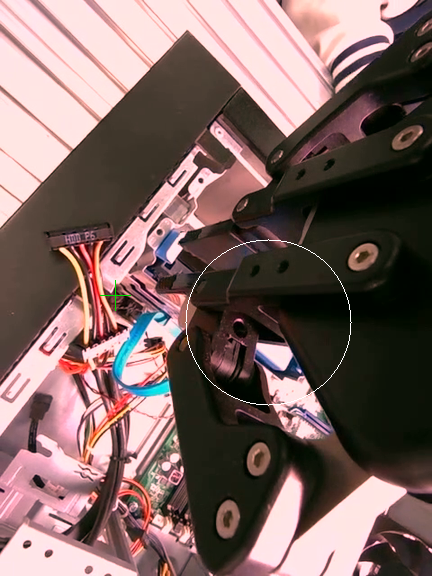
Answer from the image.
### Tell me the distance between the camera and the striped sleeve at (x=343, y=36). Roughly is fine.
Approx. 421 mm.

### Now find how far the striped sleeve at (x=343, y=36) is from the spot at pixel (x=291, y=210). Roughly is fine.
Approx. 443 mm.

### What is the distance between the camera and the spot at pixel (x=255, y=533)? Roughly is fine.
Approx. 61 mm.

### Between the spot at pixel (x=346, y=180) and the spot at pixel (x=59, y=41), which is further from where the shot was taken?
The spot at pixel (x=59, y=41).

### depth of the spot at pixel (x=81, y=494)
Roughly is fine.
Approx. 250 mm.

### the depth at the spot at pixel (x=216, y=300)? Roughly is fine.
Approx. 109 mm.

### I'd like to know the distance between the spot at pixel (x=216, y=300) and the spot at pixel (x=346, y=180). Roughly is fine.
Approx. 50 mm.

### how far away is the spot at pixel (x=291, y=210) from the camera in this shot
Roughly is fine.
Approx. 104 mm.

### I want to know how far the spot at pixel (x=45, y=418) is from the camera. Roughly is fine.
Approx. 292 mm.

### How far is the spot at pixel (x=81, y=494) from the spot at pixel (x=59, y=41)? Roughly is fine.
Approx. 367 mm.

